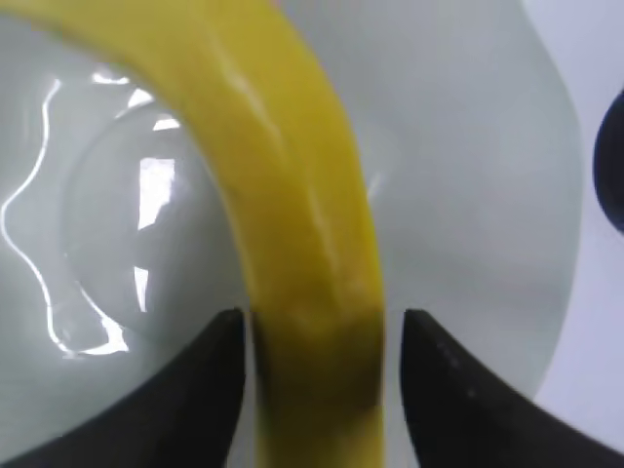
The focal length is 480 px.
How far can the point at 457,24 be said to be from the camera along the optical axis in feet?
0.579

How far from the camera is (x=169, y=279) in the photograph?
16.9 cm

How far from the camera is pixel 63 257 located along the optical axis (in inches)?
6.38

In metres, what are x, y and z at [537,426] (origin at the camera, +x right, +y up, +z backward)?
(0.033, -0.031, -0.071)

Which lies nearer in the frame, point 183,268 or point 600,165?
point 183,268

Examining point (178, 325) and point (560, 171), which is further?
point (560, 171)

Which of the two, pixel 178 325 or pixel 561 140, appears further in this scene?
pixel 561 140

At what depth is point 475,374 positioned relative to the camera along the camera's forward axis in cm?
8.7

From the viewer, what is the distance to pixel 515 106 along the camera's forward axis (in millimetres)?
189

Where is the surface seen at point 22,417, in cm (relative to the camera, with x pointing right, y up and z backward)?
(-10.0, -6.9, -16.7)

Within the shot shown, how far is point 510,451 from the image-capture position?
0.210 feet

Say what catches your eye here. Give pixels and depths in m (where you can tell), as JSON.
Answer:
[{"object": "banana", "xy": [292, 195], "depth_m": 0.103}, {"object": "plate", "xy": [469, 195]}]

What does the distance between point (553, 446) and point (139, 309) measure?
0.458 feet

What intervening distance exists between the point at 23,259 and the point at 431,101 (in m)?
0.149

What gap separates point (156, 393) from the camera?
8.0cm

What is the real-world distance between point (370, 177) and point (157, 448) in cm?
12.8

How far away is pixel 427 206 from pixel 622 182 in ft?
0.255

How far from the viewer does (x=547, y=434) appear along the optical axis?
0.226ft
